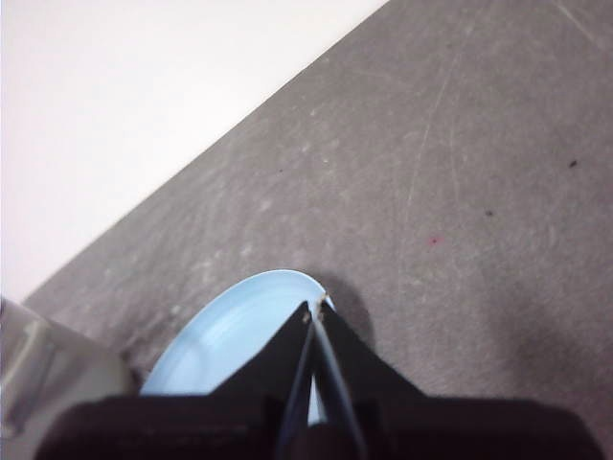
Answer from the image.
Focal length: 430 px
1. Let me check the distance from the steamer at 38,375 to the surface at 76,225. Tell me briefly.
~0.691 m
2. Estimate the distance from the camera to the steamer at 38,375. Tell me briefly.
Around 0.269 m.
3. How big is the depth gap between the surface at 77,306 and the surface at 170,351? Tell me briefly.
by 0.325 m
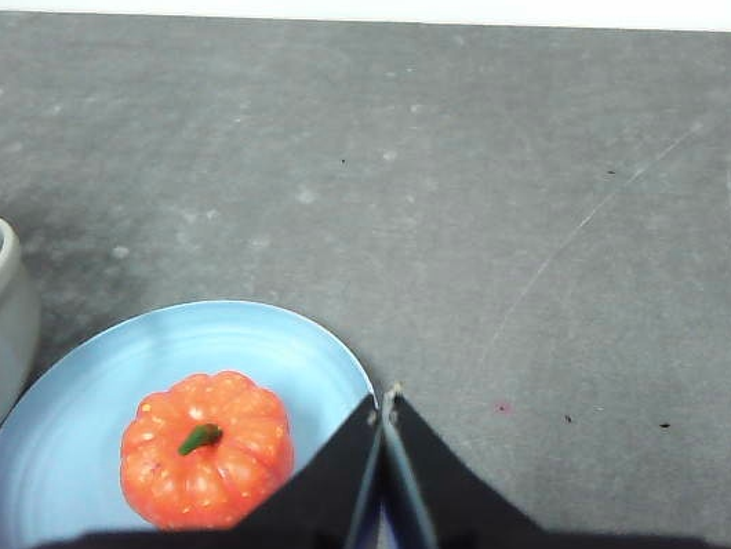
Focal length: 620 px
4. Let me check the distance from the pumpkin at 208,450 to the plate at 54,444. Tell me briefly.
~0.117 m
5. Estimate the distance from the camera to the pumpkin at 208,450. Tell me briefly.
Around 0.277 m.
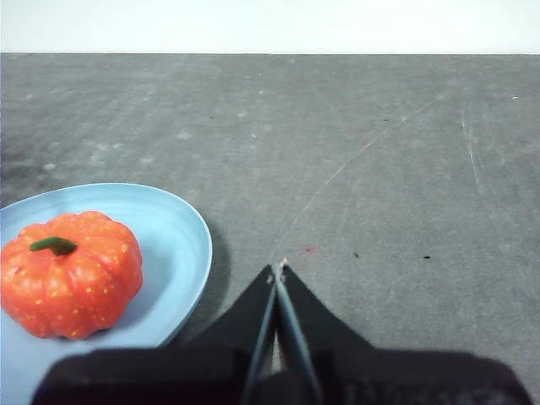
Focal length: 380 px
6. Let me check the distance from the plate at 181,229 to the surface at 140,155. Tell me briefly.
~0.154 m
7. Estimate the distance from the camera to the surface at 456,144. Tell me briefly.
Around 0.425 m.
